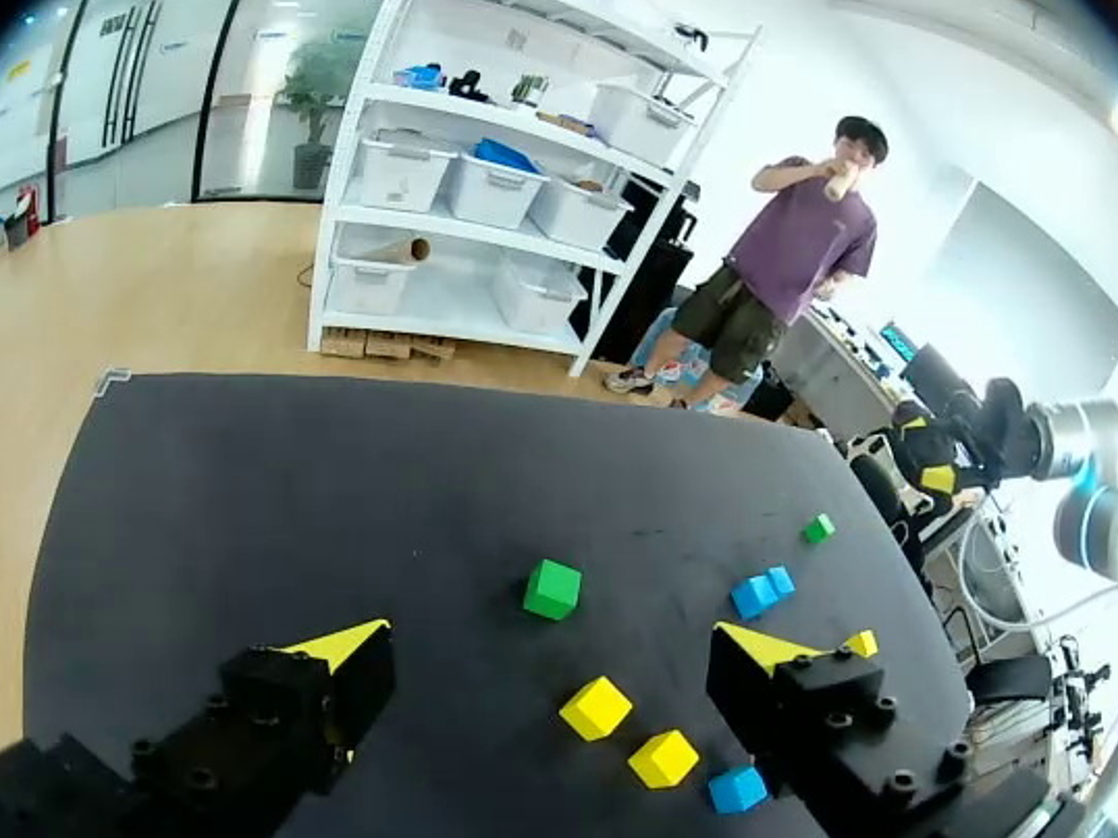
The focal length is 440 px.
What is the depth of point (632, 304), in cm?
182.7
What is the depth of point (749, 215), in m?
1.889
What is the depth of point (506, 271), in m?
1.633
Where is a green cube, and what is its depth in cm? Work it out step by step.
Position in the image: (551, 587)
Edge pixels: (543, 618), (561, 565)
Span in pixels = √((561 - 543)² + (618 - 565)²) = 56 px
Actual span ≈ 4.1 cm
Distance = focal length · actual span / span in pixels = 440 · 4.1 / 56 = 32.2 cm
